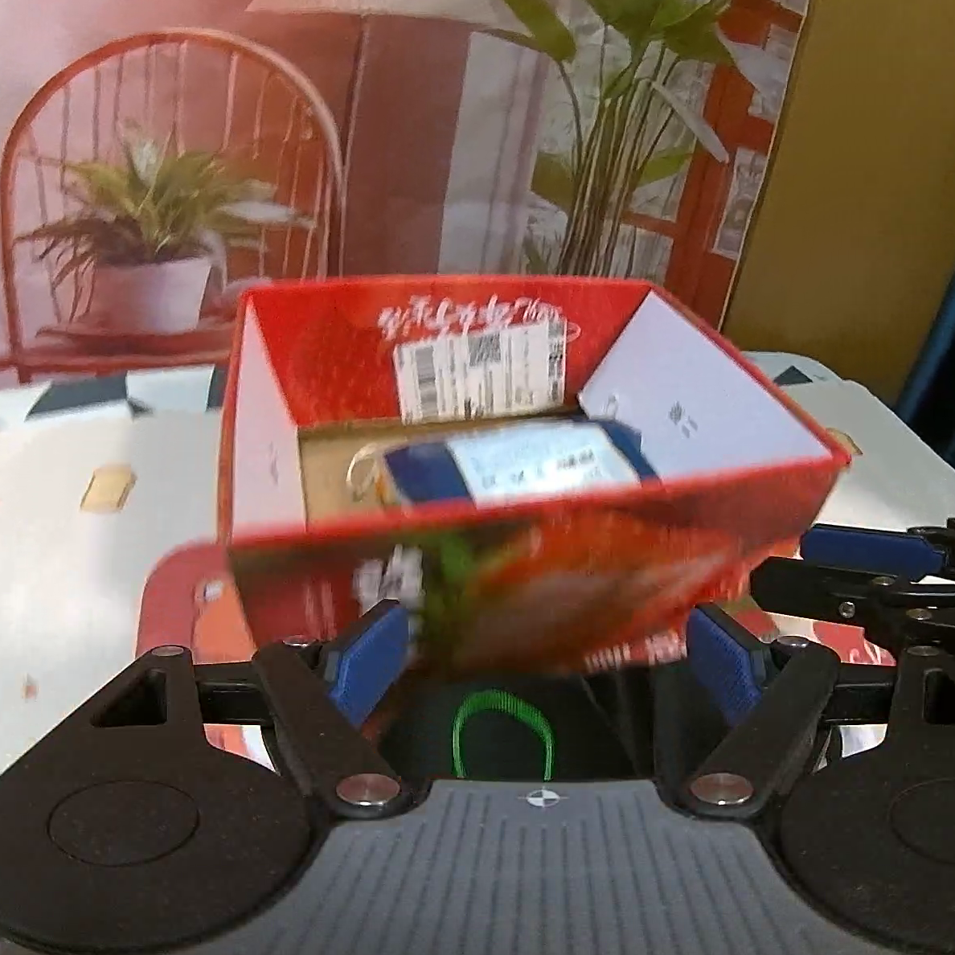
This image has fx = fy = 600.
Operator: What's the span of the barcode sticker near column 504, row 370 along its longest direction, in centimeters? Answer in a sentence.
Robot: From one end to the other, the barcode sticker near column 504, row 370 is roughly 12.9cm.
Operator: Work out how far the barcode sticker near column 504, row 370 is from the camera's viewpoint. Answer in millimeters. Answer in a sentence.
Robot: The z-distance from the camera to the barcode sticker near column 504, row 370 is 447mm.
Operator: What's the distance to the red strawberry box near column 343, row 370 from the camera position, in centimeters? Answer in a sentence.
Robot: The red strawberry box near column 343, row 370 appears at a camera distance of 39.9cm.
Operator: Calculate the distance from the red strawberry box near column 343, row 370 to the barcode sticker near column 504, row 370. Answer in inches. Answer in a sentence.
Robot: The direct distance between the red strawberry box near column 343, row 370 and the barcode sticker near column 504, row 370 works out to 4.7in.
